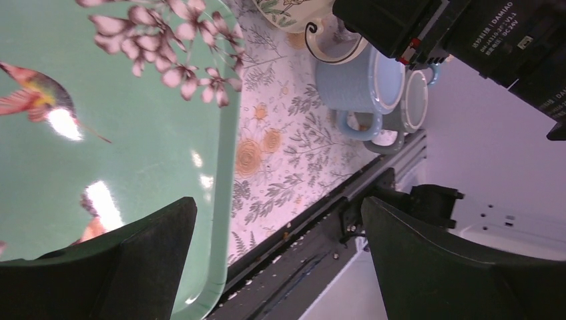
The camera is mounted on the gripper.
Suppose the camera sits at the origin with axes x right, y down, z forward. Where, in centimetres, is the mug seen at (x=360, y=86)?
(9.1, -9.2, 34.2)
